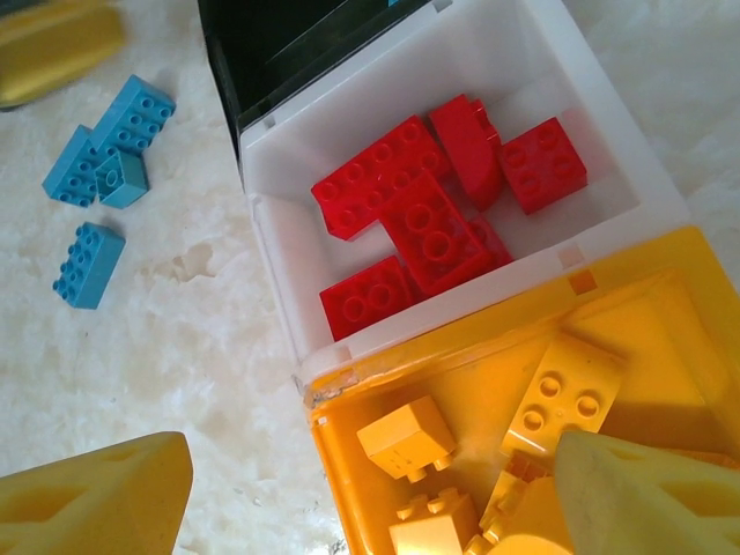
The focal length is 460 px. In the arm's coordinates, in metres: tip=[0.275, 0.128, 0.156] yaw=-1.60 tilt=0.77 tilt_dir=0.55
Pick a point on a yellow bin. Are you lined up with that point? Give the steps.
Yellow bin: pixel (335, 461)
Spot straight below the gripper: (507, 400)
Offset right in the image ≈ -0.071 m
Offset up in the image ≈ -0.027 m
Image right, in the arm's axes = (cos(yaw), sin(yaw)) = (cos(-1.60), sin(-1.60)) = (-0.029, -1.000)
Image up, in the arm's axes = (-sin(yaw), cos(yaw)) = (1.000, -0.029)
Move = offset right × image right + offset up × image up = -0.071 × (-0.029, -1.000) + (-0.027) × (1.000, -0.029) = (-0.025, 0.072) m
Target = tip + move = (0.275, 0.128) + (-0.025, 0.072) = (0.250, 0.200) m
Distance to move = √((-0.025)² + 0.072²) = 0.076 m
Lined up (within 0.02 m)? 0.076 ≥ 0.02, so no
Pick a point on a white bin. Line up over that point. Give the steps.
White bin: pixel (278, 244)
Spot straight below the gripper: (507, 400)
Offset right in the image ≈ -0.108 m
Offset up in the image ≈ 0.081 m
Image right, in the arm's axes = (cos(yaw), sin(yaw)) = (cos(-1.60), sin(-1.60)) = (-0.029, -1.000)
Image up, in the arm's axes = (-sin(yaw), cos(yaw)) = (1.000, -0.029)
Move = offset right × image right + offset up × image up = -0.108 × (-0.029, -1.000) + 0.081 × (1.000, -0.029) = (0.084, 0.106) m
Target = tip + move = (0.275, 0.128) + (0.084, 0.106) = (0.359, 0.234) m
Distance to move = √(0.084² + 0.106²) = 0.135 m
Lined up already (within 0.02 m)? 0.135 ≥ 0.02, so no
